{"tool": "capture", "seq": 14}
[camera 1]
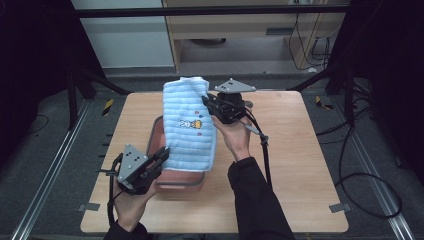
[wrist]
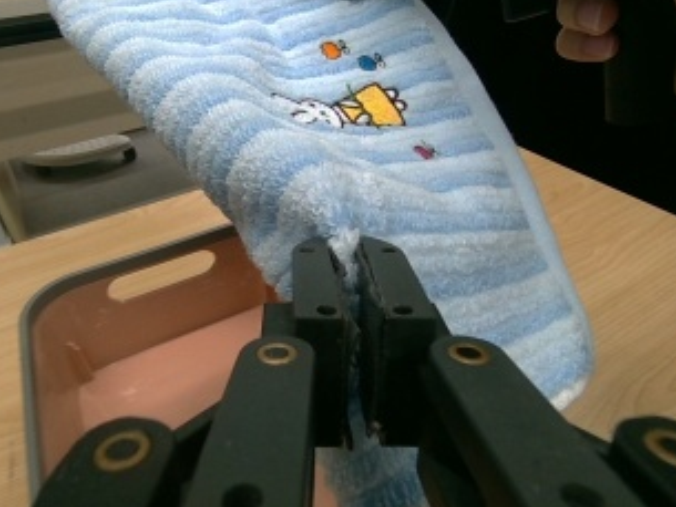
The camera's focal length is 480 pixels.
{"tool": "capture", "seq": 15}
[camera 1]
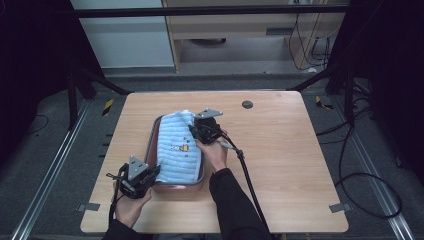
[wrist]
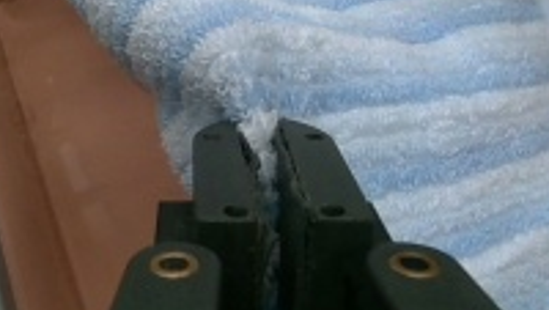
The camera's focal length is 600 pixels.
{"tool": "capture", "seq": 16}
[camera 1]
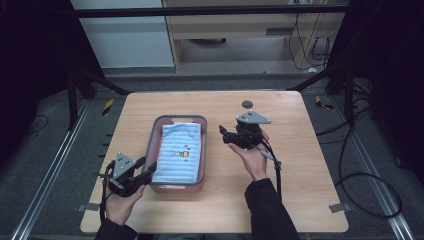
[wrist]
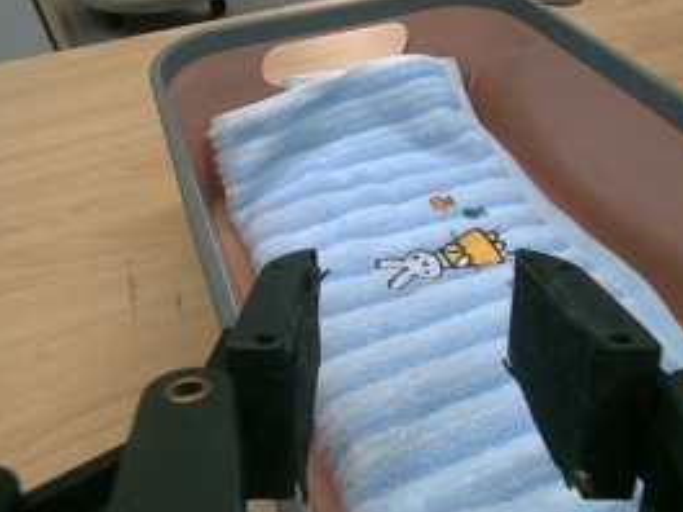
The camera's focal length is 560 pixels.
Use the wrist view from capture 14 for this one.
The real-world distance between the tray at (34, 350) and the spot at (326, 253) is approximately 262 millimetres.
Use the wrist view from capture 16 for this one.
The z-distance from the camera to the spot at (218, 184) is 309 millimetres.
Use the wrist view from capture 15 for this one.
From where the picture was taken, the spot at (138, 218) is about 210 millimetres away.
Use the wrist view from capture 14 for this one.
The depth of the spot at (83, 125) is 1330 millimetres.
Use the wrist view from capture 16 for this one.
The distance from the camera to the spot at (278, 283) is 93 millimetres.
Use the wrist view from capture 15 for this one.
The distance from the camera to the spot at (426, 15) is 166 millimetres.
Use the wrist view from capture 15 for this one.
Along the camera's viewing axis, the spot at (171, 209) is 87 millimetres out.
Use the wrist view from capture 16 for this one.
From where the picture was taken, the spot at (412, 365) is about 214 millimetres away.
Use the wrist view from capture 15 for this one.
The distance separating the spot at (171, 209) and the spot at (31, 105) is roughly 174 millimetres.
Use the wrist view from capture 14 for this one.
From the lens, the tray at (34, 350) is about 278 millimetres away.
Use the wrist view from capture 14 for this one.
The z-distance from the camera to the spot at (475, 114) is 181 millimetres.
